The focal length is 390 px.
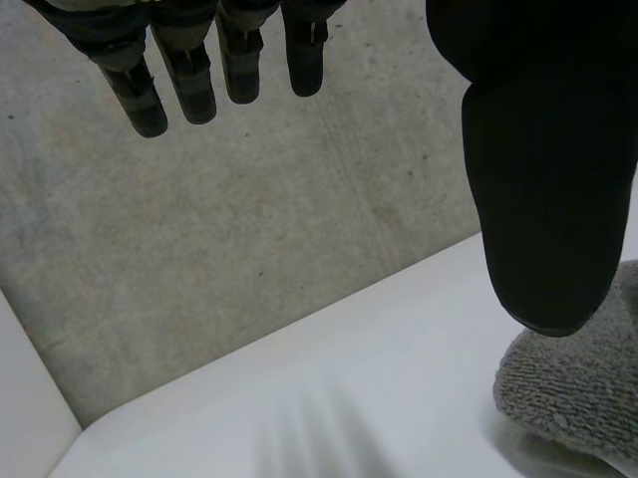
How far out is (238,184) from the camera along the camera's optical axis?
637mm

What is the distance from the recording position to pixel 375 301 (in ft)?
2.005

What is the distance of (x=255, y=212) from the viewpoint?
0.646m

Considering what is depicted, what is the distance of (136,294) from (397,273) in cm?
43.7

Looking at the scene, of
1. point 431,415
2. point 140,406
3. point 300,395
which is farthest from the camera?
point 140,406

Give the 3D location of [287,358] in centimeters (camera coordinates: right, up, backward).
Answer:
(-4.5, -16.2, -54.8)

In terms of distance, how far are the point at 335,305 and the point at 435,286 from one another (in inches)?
6.99

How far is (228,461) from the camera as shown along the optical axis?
0.375 metres

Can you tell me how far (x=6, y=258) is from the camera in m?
0.584

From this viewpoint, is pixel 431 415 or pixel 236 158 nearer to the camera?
pixel 431 415

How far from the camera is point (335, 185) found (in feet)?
2.186

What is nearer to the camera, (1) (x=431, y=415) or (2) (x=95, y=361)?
(1) (x=431, y=415)

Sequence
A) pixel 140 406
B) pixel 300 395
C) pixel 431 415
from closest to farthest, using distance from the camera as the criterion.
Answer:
pixel 431 415 < pixel 300 395 < pixel 140 406

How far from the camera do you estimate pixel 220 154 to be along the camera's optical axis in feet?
2.059

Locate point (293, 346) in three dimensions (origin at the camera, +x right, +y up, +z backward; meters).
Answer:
(-0.039, -0.153, -0.576)

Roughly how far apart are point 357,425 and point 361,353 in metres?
0.130

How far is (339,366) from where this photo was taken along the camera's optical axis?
1.521 feet

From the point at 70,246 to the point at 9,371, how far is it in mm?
188

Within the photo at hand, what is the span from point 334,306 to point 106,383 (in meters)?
0.390

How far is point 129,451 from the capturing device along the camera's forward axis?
1.557 feet

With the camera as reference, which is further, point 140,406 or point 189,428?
point 140,406

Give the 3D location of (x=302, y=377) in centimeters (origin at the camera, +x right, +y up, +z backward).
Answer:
(-2.1, -16.5, -47.4)

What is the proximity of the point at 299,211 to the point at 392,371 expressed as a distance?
33.2cm
